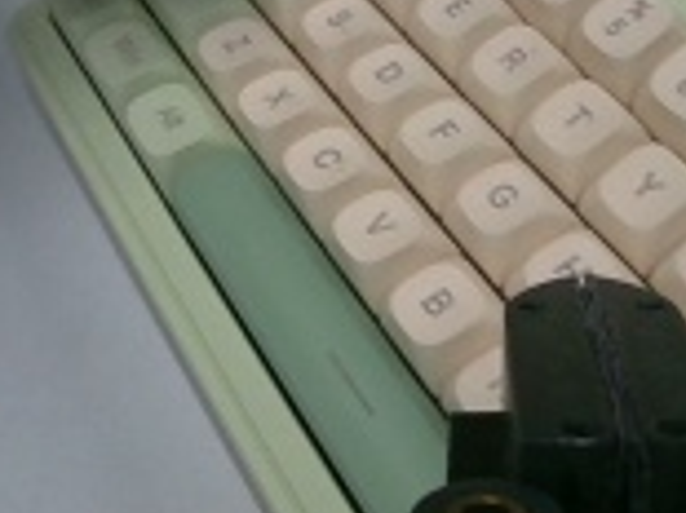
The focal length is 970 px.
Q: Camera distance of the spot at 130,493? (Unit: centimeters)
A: ~18.2cm.
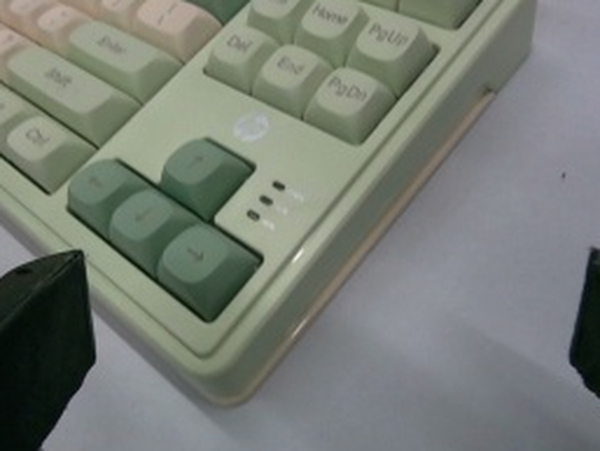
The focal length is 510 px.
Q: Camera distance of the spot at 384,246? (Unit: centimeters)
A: ~14.2cm.
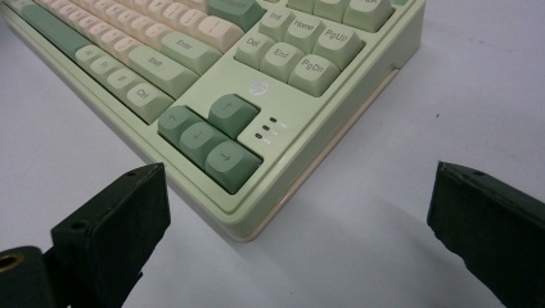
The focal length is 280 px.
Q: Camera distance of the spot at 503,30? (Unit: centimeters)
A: ~15.9cm.
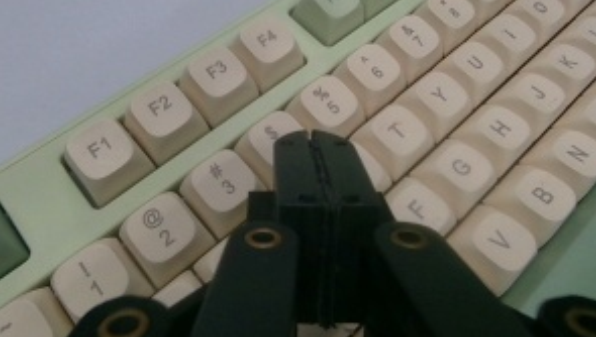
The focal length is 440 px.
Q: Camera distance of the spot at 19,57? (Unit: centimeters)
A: ~16.8cm.
